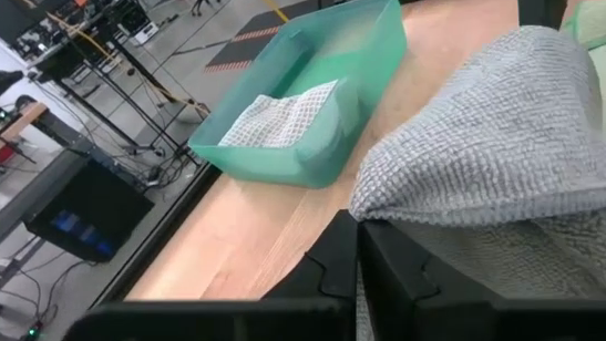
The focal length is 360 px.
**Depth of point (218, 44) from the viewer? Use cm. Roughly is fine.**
Estimated at 405 centimeters.

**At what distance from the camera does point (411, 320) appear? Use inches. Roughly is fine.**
Roughly 2 inches.

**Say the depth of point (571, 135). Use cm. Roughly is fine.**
Somewhere near 10 centimeters.

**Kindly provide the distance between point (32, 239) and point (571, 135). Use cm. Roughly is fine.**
Approximately 321 centimeters.

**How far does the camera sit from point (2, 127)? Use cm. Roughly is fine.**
Roughly 218 centimeters from the viewpoint.

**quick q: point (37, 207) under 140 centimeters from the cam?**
nope

